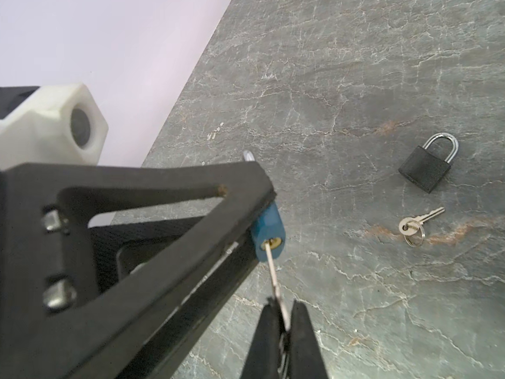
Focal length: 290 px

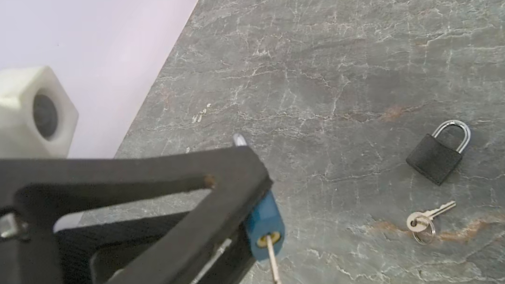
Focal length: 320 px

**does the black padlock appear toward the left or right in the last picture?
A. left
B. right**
B

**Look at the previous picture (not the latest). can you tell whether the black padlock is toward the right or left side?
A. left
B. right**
B

